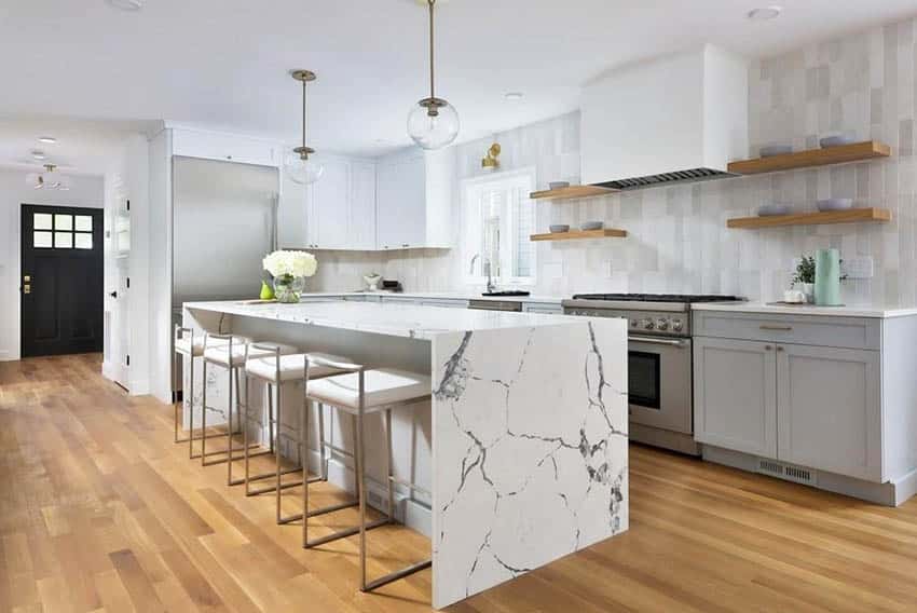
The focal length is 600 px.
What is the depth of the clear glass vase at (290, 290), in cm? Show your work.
Opposite edges: (273, 286), (303, 286)
Actual size ≈ 20.1 cm
Size in the image = 303 - 273 = 30 px
Depth = focal length * actual size / size in the image = 600 * 20.1 / 30 = 402.0 cm
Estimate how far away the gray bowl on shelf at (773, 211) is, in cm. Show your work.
Opposite edges: (757, 211), (789, 208)
Actual size ≈ 19.2 cm
Size in the image = sqrt((789 - 757)^2 + (211 - 208)^2) = 32 px
Depth = focal length * actual size / size in the image = 600 * 19.2 / 32 = 360.0 cm
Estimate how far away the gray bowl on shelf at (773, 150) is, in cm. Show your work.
Opposite edges: (758, 152), (792, 147)
Actual size ≈ 19.8 cm
Size in the image = sqrt((792 - 758)^2 + (152 - 147)^2) = 34 px
Depth = focal length * actual size / size in the image = 600 * 19.8 / 34 = 349.4 cm
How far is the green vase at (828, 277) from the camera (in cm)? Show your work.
Opposite edges: (827, 248), (827, 306)
Actual size ≈ 31.0 cm
Size in the image = 306 - 248 = 58 px
Depth = focal length * actual size / size in the image = 600 * 31.0 / 58 = 320.7 cm
